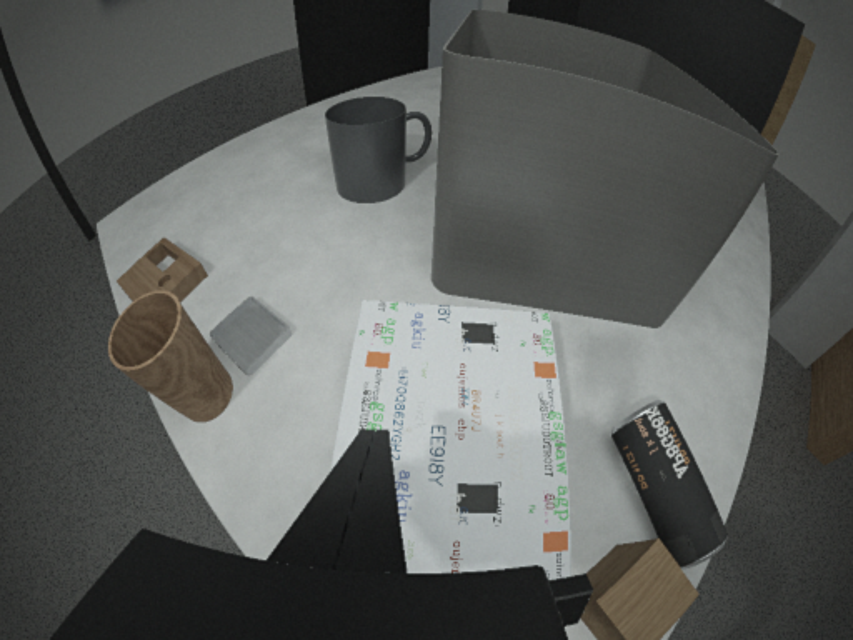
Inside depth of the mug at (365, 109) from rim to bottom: 11 centimeters
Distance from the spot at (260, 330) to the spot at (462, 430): 22 centimeters
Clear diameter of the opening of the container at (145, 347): 6 centimeters
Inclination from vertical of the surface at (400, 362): 90 deg
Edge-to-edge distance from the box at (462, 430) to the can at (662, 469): 6 centimeters
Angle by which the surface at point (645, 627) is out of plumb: 90 deg
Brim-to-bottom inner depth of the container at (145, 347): 10 centimeters
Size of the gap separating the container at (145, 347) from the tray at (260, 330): 1 centimeter
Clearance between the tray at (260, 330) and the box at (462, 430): 8 centimeters
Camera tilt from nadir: 36 deg
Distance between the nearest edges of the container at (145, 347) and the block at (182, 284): 9 centimeters
